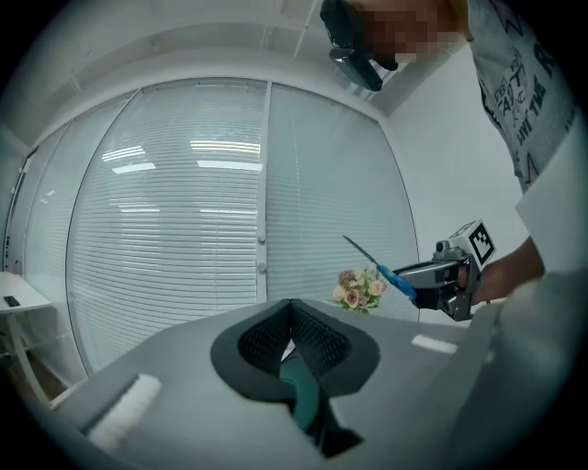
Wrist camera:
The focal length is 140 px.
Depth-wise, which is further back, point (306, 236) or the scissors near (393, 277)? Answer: point (306, 236)
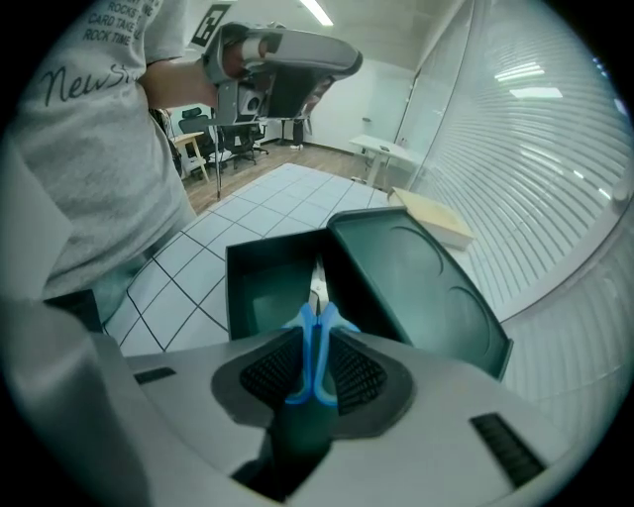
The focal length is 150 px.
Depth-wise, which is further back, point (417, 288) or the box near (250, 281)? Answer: box near (250, 281)
